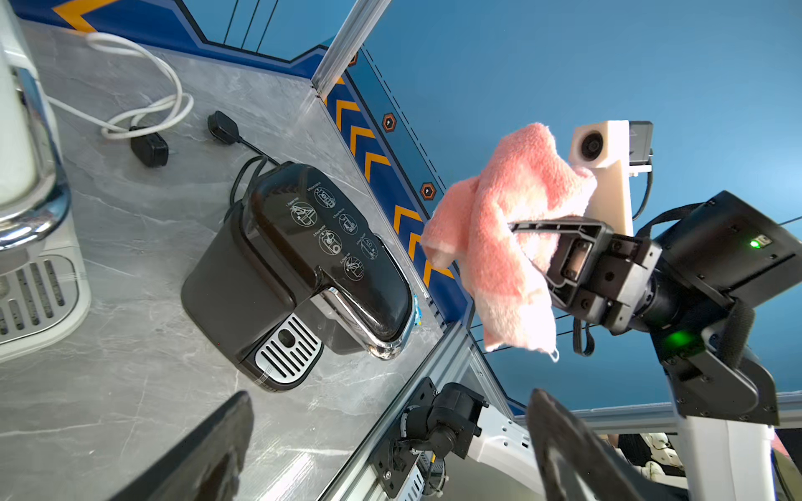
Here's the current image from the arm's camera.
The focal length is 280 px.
Please estimate how far the black coffee machine located at (296, 282) lies ahead of the gripper tips along its pointing axis.
(A) 14.2cm
(B) 7.2cm
(A) 14.2cm
How far ahead of your fingertips is the pink cloth located at (527, 186), counting only the way the gripper faces?
(A) 11.6cm
(B) 17.1cm
(C) 25.1cm
(A) 11.6cm
What's the sideways correction so the jaws line up with the black coffee machine located at (296, 282)?
(A) right: 8.3cm
(B) left: 8.3cm
(B) left: 8.3cm
how much do we shift the wrist sideways to center the fingers on the pink cloth located at (527, 186)
(A) left: 8.8cm
(B) right: 8.8cm
(B) right: 8.8cm
In the camera on the hand, the pink cloth located at (527, 186) is how much up or down from the gripper center line?
(A) down: 3.8cm
(B) up: 3.8cm
(B) up: 3.8cm
